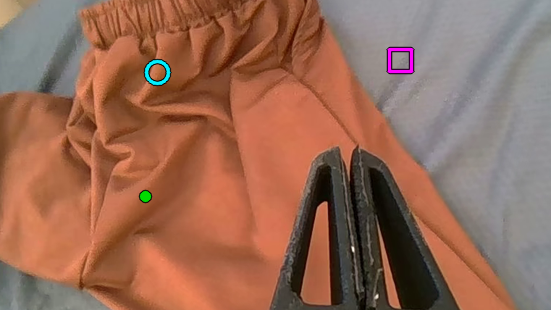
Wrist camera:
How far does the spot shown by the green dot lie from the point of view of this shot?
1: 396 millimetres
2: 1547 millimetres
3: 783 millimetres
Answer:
1
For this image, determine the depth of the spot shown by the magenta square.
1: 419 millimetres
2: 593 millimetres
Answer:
1
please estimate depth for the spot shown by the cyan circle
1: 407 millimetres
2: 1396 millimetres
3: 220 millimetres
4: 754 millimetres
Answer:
1
